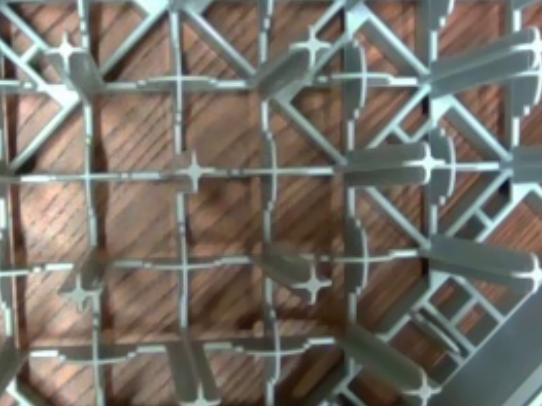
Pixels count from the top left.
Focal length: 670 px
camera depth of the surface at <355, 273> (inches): 11.7
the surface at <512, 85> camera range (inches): 11.9
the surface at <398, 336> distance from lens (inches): 12.2
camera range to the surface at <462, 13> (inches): 12.2
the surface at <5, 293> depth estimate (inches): 10.3
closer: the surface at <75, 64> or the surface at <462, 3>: surface at <75, 64>
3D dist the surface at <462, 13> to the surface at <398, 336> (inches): 5.7
